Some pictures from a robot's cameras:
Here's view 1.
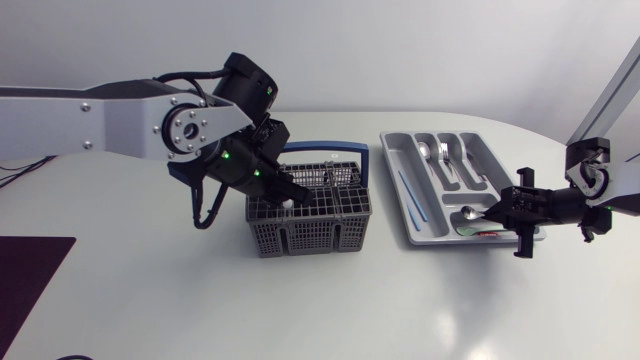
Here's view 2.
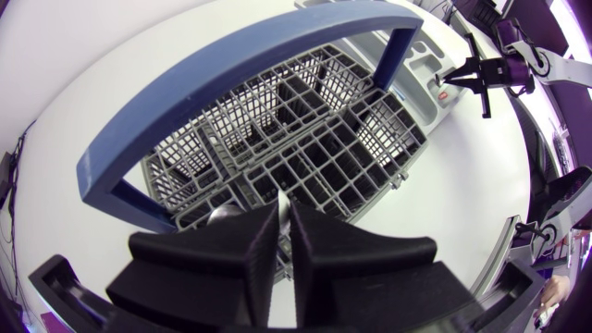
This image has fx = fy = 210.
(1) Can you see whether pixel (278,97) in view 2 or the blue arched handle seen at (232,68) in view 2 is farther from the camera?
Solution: Pixel (278,97) in view 2.
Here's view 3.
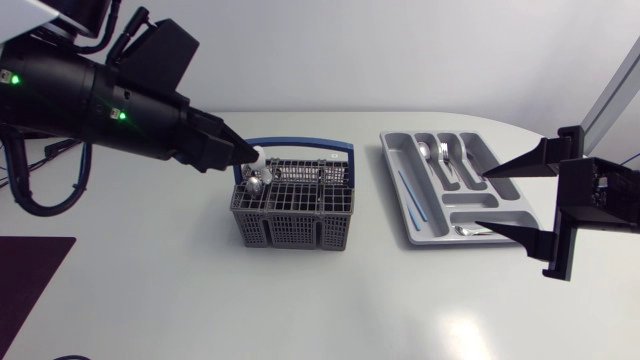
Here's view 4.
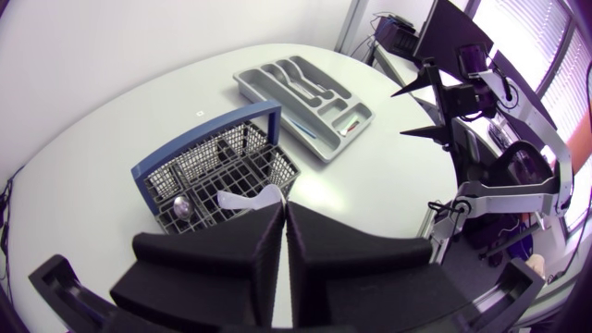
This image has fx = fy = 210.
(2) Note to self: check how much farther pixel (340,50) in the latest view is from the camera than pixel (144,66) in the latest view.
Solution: 42.0 centimeters.
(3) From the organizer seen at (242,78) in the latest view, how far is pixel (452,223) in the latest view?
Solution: 66.8 centimeters.
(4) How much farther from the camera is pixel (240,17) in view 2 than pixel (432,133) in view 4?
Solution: 12.6 centimeters.
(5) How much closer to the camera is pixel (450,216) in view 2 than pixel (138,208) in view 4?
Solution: 8.4 centimeters.
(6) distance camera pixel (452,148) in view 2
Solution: 30.3 centimeters.
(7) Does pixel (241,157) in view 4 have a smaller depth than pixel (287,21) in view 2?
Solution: No.
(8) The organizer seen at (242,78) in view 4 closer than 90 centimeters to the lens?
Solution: Yes.
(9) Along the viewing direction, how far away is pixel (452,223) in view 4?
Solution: 33.5 centimeters.
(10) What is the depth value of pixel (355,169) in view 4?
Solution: 50.5 centimeters.
